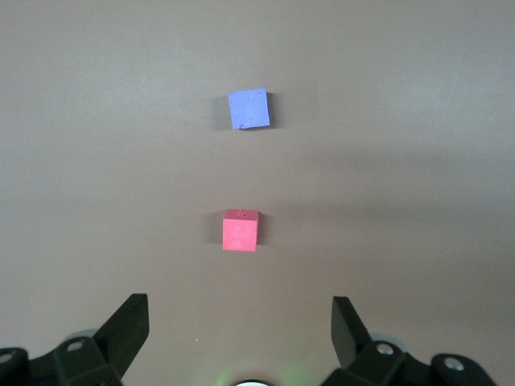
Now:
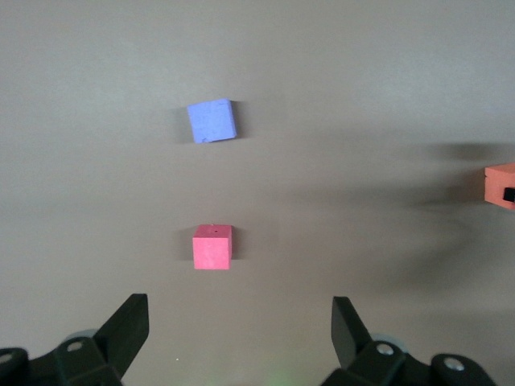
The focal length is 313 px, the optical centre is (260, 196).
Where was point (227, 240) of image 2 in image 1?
[255, 223]
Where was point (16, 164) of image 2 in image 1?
[63, 142]
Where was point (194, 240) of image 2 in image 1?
[224, 221]
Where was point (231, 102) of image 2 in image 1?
[267, 93]
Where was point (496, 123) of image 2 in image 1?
out of view
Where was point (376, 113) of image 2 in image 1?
[404, 111]
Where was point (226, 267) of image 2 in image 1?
[253, 249]
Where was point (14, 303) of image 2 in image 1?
[48, 275]
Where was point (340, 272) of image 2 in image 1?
[361, 263]
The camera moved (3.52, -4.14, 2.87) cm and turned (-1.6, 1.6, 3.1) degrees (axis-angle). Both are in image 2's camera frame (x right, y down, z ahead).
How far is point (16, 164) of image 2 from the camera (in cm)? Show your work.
In image 1: (63, 142)
Lens distortion: small
Corrected for the turn = (63, 142) rotated by (1.6, -1.6, -3.1) degrees = (47, 143)
Shift in x = 47 − 16 = 31 px
Pixels from centre = 47 − 260 = -213 px
Depth = (focal length × move right − pixels from centre × move ahead) ÷ shift = (313 × 3.52 − (-213) × 2.87) ÷ 31 = (1101.76 − (-611.31)) ÷ 31 = 1713.07 ÷ 31 = 55.3 cm
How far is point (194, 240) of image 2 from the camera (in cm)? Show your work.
In image 1: (224, 221)
Lens distortion: small
Corrected for the turn = (224, 221) rotated by (1.6, -1.6, -3.1) degrees = (216, 214)
Shift in y = 214 − 240 = -26 px
Pixels from centre = 214 − 196 = 18 px
Depth = (focal length × move down − pixels from centre × move ahead) ÷ shift = (313 × (-4.14) − 18 × 2.87) ÷ (-26) = (-1295.82 − 51.66) ÷ (-26) = -1347.48 ÷ (-26) = 51.8 cm
